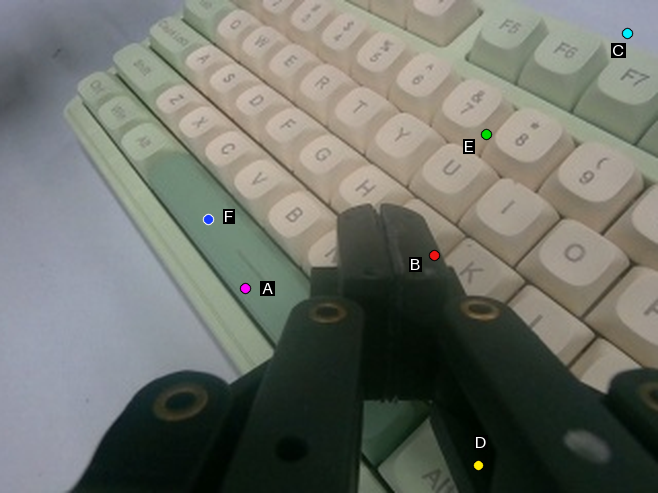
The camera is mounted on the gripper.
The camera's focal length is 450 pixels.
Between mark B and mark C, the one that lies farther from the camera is mark C.
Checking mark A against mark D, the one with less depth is mark D.
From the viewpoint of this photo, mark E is 11.9 cm away.
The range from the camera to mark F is 13.6 cm.
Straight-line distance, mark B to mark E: 5.5 cm.
